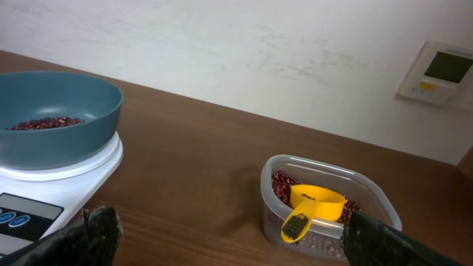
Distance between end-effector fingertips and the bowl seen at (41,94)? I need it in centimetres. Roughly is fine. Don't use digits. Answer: Thirty-eight centimetres.
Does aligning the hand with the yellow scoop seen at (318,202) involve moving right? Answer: Yep.
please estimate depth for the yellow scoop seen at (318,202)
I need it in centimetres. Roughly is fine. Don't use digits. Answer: Twenty-seven centimetres.
